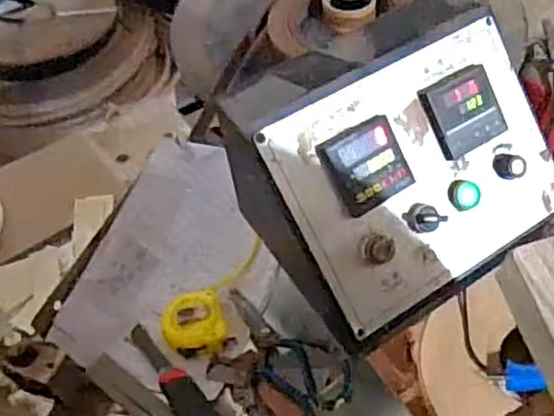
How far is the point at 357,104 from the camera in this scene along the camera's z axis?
614 mm

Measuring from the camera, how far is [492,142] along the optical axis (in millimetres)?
656

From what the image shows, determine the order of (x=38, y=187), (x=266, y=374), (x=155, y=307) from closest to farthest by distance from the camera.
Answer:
(x=266, y=374) < (x=155, y=307) < (x=38, y=187)

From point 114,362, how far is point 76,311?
70 millimetres

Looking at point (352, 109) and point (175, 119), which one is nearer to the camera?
point (352, 109)

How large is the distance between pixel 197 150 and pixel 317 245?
0.32 m

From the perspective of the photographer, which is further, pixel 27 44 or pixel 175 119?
pixel 27 44

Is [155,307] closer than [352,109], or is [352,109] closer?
[352,109]

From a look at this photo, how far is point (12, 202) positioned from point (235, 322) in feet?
1.22

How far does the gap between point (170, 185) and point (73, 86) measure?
100.8cm

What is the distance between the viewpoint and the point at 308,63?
60.9 cm

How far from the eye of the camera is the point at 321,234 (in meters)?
0.61

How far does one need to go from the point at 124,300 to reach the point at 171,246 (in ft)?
0.27

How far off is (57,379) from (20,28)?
115.2cm

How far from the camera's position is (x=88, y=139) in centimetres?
102.1

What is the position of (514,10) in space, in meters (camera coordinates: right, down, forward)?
(0.402, -0.335, 1.108)

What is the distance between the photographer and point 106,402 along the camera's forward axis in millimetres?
753

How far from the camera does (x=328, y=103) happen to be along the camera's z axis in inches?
23.91

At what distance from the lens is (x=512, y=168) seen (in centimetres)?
64.6

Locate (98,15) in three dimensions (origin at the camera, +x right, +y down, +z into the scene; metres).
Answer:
(-0.416, -0.457, 1.683)

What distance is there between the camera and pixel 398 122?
629mm

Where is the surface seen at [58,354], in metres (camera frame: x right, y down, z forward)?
(-0.216, 0.148, 0.713)

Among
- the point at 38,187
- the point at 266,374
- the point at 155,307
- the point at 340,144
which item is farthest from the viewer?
the point at 38,187
